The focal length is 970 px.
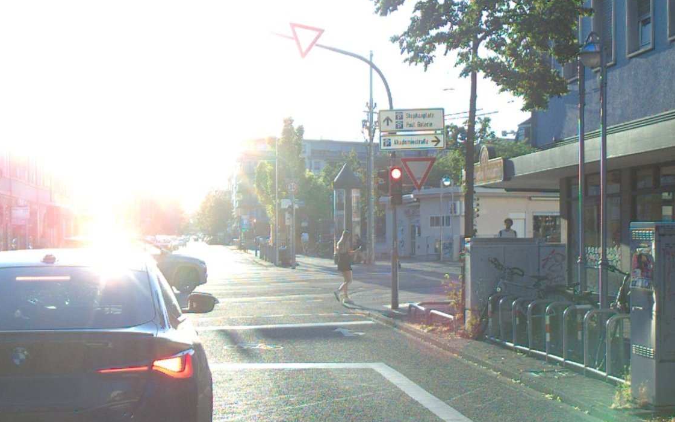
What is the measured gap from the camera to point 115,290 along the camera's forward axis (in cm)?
512

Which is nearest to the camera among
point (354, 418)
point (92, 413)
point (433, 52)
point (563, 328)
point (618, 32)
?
point (92, 413)

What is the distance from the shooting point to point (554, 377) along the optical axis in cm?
1066

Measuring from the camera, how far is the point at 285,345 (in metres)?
14.6

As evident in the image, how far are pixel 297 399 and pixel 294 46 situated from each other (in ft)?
45.1

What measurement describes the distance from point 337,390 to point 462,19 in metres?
7.58

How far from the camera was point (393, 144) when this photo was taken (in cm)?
2211

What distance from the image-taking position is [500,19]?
52.8 feet

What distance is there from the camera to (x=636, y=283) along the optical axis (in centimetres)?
900

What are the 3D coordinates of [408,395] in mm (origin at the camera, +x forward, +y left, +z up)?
(9828, -722, -1782)

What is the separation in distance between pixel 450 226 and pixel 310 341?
139 ft

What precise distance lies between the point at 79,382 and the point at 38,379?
0.19 m

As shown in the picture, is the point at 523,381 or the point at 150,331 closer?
the point at 150,331

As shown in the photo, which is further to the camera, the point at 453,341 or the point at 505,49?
the point at 505,49

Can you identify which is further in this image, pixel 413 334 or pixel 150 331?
pixel 413 334

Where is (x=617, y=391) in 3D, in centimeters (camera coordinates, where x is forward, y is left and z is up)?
(941, -274, -168)

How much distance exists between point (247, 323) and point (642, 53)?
9.54m

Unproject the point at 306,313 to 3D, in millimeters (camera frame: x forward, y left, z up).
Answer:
(20844, 651, -2101)

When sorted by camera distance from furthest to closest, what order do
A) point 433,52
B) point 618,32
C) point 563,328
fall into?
point 618,32 → point 433,52 → point 563,328

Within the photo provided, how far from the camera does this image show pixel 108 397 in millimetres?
4593

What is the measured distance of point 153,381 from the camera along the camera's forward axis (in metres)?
4.59

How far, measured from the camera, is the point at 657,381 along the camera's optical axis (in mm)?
8779

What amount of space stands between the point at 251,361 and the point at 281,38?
10.5 m
